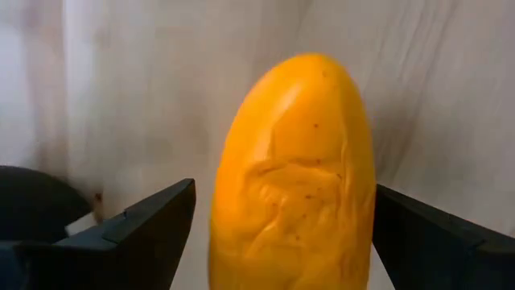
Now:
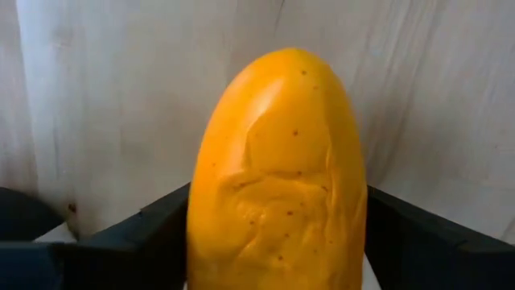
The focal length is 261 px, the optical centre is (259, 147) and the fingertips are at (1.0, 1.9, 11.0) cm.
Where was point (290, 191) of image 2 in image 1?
[309, 177]
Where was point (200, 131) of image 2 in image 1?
[226, 124]
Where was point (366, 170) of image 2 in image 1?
[377, 165]
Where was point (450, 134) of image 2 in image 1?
[457, 136]
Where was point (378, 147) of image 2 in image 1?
[389, 148]
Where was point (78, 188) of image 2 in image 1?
[104, 177]
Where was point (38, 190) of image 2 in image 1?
[69, 177]
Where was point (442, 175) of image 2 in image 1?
[449, 175]
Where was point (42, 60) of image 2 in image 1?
[82, 58]
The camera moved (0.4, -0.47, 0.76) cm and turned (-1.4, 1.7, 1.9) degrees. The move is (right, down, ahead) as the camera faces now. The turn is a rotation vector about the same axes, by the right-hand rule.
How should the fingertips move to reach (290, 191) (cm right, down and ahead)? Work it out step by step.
In image 1: (309, 177)
Lens distortion: small
With the camera's turn undone = (309, 177) rotated by (1.4, -1.7, -1.9) degrees = (302, 169)
Disparity in y = 169 - 191 = -22 px
Pixels from centre = 169 - 147 = 22 px
Depth = (focal length × move down - pixels from centre × move ahead) / disparity = (261 × (-0.47) - 22 × 0.76) / (-22) = (-122.67 - 16.72) / (-22) = -139.39 / (-22) = 6.3 cm
Right of the camera = (x - centre x) × depth / focal length = (290 - 259) × 6.3 / 261 = 0.7 cm
Down from the camera = (y - centre y) × depth / focal length = (191 - 147) × 6.3 / 261 = 1.1 cm
Offset = (right, down, depth) - fingertips = (0.7, 1.1, 6.3) - (1.0, 1.9, 11.0) = (-0.3, -0.8, -4.7) cm
Would closing now pinch that exact spot? no
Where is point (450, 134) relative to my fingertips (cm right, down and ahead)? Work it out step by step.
In image 1: (457, 136)
Lens distortion: small
With the camera's turn undone = (457, 136) rotated by (1.4, -1.7, -1.9) degrees = (445, 124)
Disparity in y = 124 - 134 = -10 px
Pixels from centre = 124 - 147 = -23 px
Depth = (focal length × move down - pixels from centre × move ahead) / disparity = (261 × (-0.47) - (-23) × 0.76) / (-10) = (-122.67 - (-17.48)) / (-10) = -105.19 / (-10) = 10.5 cm
Right of the camera = (x - centre x) × depth / focal length = (450 - 259) × 10.5 / 261 = 7.7 cm
Down from the camera = (y - centre y) × depth / focal length = (134 - 147) × 10.5 / 261 = -0.5 cm
Offset = (right, down, depth) - fingertips = (7.7, -0.5, 10.5) - (1.0, 1.9, 11.0) = (6.7, -2.4, -0.5) cm
Would closing now pinch that exact spot? no
